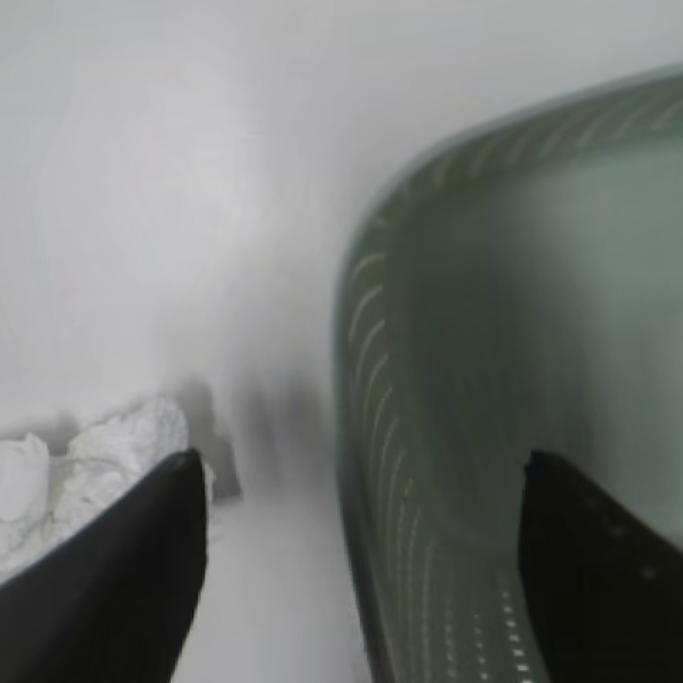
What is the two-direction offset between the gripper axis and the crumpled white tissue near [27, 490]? 9.2cm left; 3.9cm down
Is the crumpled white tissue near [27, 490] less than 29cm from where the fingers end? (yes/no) yes
